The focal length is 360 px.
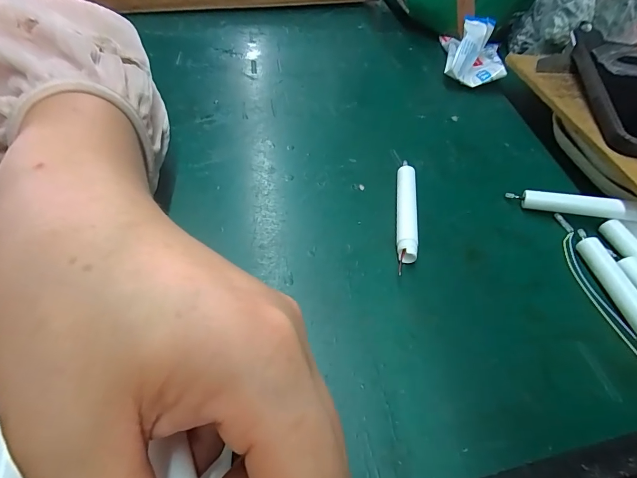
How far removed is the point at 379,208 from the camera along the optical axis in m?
0.243

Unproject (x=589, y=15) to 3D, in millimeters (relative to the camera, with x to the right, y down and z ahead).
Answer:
(272, -224, 350)

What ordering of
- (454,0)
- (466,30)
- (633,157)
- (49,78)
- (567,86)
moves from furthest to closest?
(454,0) > (466,30) > (567,86) > (633,157) > (49,78)

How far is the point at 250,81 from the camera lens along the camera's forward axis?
347 millimetres

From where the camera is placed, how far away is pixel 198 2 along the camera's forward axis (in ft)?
1.439

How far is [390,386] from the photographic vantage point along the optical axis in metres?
0.172

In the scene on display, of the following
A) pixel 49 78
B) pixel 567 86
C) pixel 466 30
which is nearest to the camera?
pixel 49 78

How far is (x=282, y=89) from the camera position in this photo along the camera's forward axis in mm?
339

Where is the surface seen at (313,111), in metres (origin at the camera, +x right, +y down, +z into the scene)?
(-0.004, -0.115, 0.319)

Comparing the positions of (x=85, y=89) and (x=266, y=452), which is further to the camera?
(x=85, y=89)

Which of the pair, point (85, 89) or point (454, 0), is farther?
point (454, 0)

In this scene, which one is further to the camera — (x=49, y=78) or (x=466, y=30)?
(x=466, y=30)

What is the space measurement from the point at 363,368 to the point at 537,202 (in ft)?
0.565

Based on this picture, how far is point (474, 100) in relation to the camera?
350mm

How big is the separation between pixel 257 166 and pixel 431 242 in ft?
0.442

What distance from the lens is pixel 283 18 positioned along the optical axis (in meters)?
0.461

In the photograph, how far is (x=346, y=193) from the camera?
254 mm

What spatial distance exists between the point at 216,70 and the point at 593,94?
32.9 centimetres

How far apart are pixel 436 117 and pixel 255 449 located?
31.3 cm

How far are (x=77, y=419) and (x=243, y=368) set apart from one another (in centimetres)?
3.6

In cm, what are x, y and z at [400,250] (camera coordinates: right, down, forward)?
(4.9, 0.6, 21.4)

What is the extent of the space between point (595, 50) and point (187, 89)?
1.603ft

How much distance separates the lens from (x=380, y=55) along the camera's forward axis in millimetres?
405
